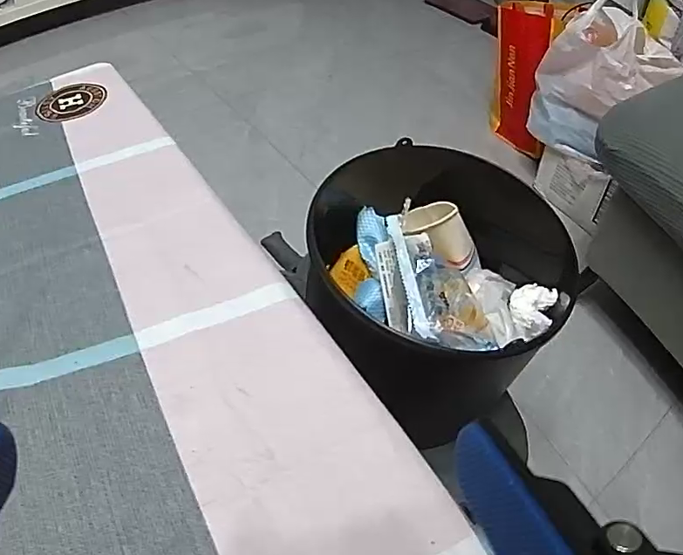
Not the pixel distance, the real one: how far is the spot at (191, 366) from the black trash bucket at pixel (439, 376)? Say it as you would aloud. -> sixteen centimetres
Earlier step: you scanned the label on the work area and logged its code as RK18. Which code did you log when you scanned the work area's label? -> The code you logged was RK18.
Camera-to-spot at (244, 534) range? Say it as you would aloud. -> twenty-six centimetres
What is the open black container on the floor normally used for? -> It is normally used for holding rubbish until it is thrown out.
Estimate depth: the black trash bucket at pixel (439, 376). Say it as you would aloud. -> thirty-six centimetres
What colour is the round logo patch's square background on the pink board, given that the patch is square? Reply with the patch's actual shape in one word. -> Round
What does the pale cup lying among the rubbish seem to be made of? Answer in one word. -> Paper
